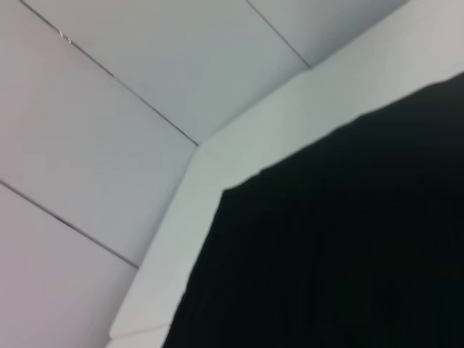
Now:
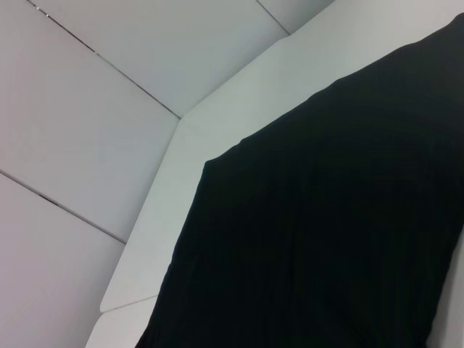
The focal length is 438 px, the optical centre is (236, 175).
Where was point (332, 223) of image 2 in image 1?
[356, 261]
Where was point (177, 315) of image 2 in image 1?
out of view
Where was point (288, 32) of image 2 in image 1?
[310, 66]
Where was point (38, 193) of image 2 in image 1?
[55, 215]
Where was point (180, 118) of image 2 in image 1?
[197, 145]
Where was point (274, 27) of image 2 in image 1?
[295, 60]
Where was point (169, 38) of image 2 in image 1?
[191, 67]
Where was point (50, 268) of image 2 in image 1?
[61, 291]
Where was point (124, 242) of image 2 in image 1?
[136, 267]
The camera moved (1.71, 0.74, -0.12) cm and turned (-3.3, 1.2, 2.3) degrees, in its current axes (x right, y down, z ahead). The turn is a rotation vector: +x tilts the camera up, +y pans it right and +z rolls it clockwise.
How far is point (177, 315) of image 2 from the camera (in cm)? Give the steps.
Match in image 1: out of view, so can't triangulate
Estimated depth ≈ 64.5 cm
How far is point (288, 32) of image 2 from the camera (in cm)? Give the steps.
Match in image 1: (310, 66)
Lens distortion: small
Without the rotation = (310, 66) rotated by (3.3, -1.2, -2.3) degrees = (297, 36)
Parallax in x = 297 - 288 = 9 px, too small to triangulate
Estimated depth ≈ 100.2 cm
